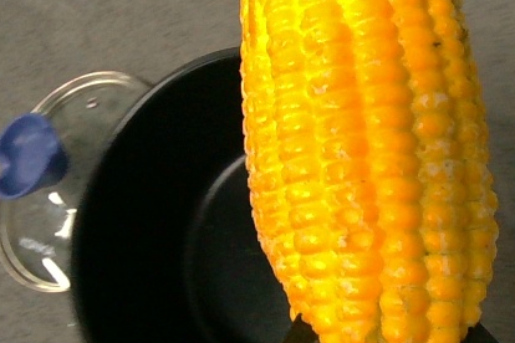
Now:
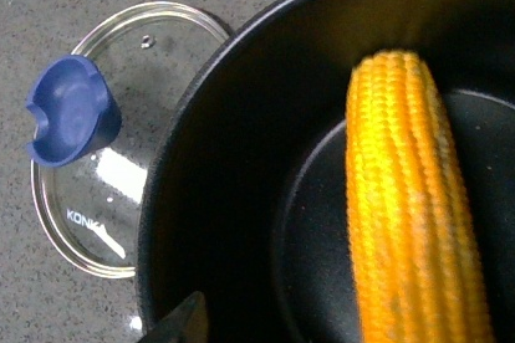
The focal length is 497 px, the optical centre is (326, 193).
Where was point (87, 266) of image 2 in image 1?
[36, 285]
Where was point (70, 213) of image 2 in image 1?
[23, 240]
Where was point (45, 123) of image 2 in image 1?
[5, 166]
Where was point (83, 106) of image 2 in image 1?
[37, 152]
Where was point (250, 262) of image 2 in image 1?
[164, 268]
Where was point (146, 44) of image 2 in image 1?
[92, 104]
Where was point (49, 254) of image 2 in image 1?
[3, 279]
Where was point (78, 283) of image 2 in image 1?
[28, 302]
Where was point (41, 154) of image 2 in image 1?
[0, 190]
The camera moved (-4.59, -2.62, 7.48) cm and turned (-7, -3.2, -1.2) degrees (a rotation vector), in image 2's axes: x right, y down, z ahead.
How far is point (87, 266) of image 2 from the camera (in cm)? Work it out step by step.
Same point in image 1: (36, 285)
Lens distortion: small
With the camera's turn undone = (36, 285) rotated by (7, 3.2, 1.2) degrees = (75, 216)
Parallax in y = 216 − 266 = -50 px
Pixels from centre = 216 − 193 = 23 px
Depth = (focal length × move down − pixels from centre × move ahead) ÷ parallax = (497 × (-2.62) − 23 × 7.48) ÷ (-50) = (-1302.14 − 172.04) ÷ (-50) = -1474.18 ÷ (-50) = 29.5 cm
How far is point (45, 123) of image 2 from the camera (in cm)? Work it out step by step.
Same point in image 1: (5, 166)
Lens distortion: small
With the camera's turn undone = (5, 166) rotated by (7, 3.2, 1.2) degrees = (40, 100)
Parallax in y = 100 − 123 = -23 px
Pixels from centre = 100 − 193 = -93 px
Depth = (focal length × move down − pixels from centre × move ahead) ÷ parallax = (497 × (-2.62) − (-93) × 7.48) ÷ (-23) = (-1302.14 − (-695.64)) ÷ (-23) = -606.5 ÷ (-23) = 26.4 cm
